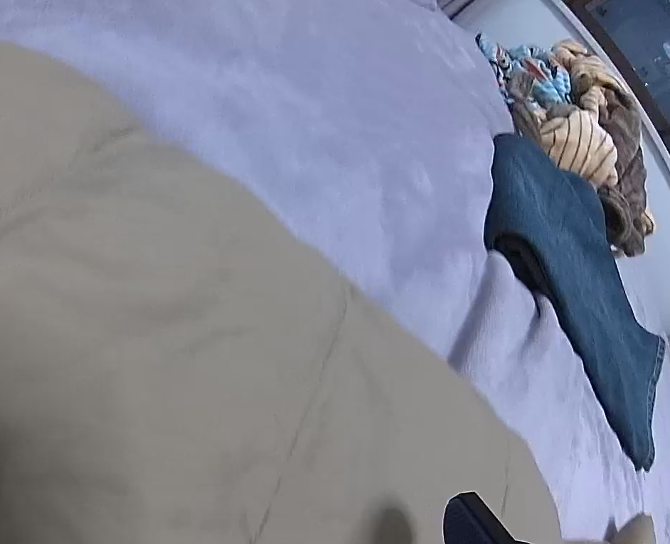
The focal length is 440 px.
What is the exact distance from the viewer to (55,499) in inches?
2.17

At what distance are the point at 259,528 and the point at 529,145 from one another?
48.9cm

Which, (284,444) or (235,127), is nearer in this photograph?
(284,444)

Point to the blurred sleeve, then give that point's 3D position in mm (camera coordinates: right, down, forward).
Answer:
(83, 366), at (-46, 16, 70)

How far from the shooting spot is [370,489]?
9.8 cm

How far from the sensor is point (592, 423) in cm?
35.2

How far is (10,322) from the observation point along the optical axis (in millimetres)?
64

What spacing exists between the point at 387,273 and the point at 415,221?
5.5 cm

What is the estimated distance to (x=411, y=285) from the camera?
20.7 centimetres

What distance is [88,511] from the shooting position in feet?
0.189

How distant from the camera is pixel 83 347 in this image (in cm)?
7.2

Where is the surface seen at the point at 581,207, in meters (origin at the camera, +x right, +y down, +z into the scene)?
(0.299, -0.092, 0.473)

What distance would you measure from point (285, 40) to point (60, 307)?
245 mm

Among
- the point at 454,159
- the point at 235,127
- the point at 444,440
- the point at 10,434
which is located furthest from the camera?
the point at 454,159

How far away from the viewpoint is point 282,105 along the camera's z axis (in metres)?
0.215

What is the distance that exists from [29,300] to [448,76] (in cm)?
49.2

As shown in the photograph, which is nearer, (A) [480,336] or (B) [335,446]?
(B) [335,446]

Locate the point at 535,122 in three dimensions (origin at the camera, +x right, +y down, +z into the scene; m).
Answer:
(0.276, -0.214, 0.538)
